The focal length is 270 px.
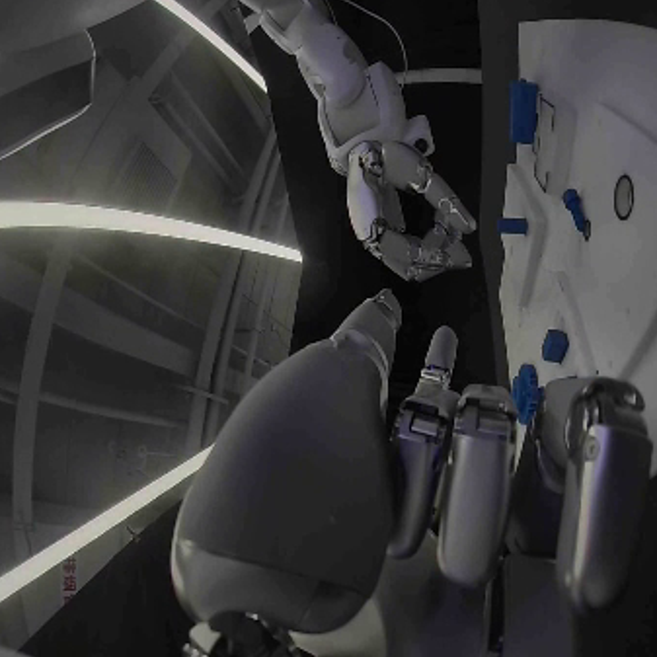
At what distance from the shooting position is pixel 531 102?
7.83 inches

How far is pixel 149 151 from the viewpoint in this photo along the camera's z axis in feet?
6.797

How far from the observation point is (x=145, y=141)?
200.8 cm

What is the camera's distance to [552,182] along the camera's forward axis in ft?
0.553

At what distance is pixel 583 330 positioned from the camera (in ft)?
0.461
